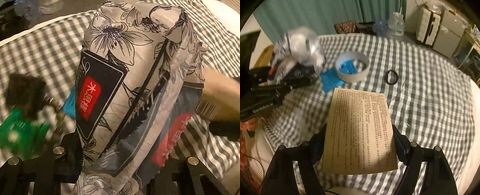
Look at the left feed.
The vector from the floral-print tissue pack @ (132, 63) to the green pack @ (19, 133) has a length of 18 centimetres.
Relative to the camera, the dark clip @ (25, 93) sits at a depth of 17 centimetres.
The depth of point (117, 94) is 6 centimetres.
From the viewpoint of this photo, the floral-print tissue pack @ (132, 63) is 6 centimetres away.
For point (148, 139) versus point (30, 124), the deeper object is point (30, 124).
Comparing how far point (26, 106) and point (104, 96) are from the camera, the farther is point (26, 106).
The green pack @ (19, 133) and point (67, 4) differ in depth, and the closer of them is the green pack @ (19, 133).
The direct distance between point (26, 106) and the dark clip @ (25, 93) works out to 2 centimetres.
